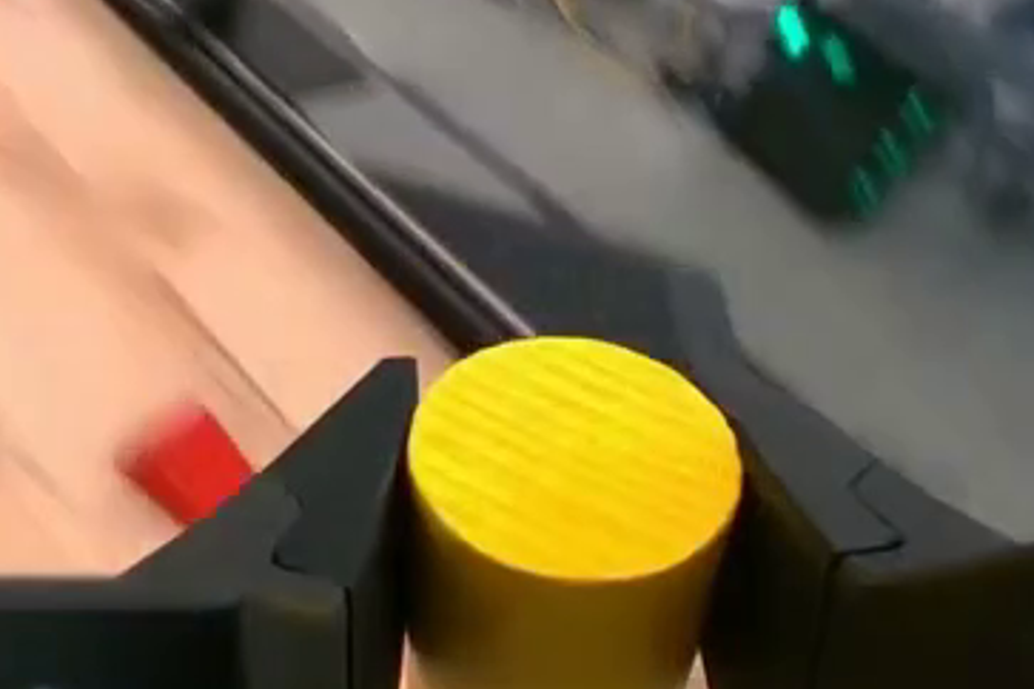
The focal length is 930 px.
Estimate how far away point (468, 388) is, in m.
0.084
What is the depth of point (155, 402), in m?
0.355
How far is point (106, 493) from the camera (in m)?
0.319
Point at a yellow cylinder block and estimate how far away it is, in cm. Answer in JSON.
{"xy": [573, 488], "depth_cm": 7.6}
